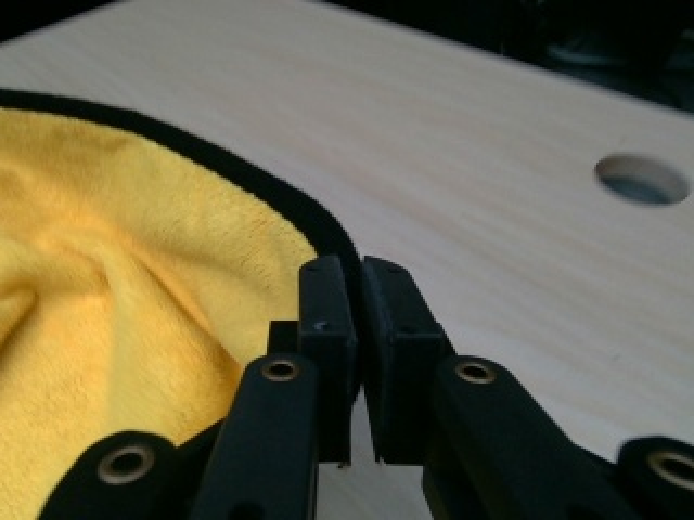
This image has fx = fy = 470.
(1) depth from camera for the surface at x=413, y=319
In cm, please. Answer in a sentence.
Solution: The depth of the surface at x=413, y=319 is 7.8 centimetres.
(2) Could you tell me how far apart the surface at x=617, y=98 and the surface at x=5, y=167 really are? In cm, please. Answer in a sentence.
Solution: From the surface at x=617, y=98 to the surface at x=5, y=167 it is 40.3 centimetres.
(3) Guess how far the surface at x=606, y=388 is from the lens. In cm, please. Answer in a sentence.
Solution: The distance between the lens and the surface at x=606, y=388 is 20.9 centimetres.
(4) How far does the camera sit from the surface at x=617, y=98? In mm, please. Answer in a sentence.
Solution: The estimated depth of the surface at x=617, y=98 from the camera is 358 millimetres.
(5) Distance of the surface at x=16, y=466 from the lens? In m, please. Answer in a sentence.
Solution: The estimated depth of the surface at x=16, y=466 from the camera is 0.165 metres.
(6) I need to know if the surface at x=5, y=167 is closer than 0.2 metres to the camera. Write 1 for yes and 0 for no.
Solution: 0
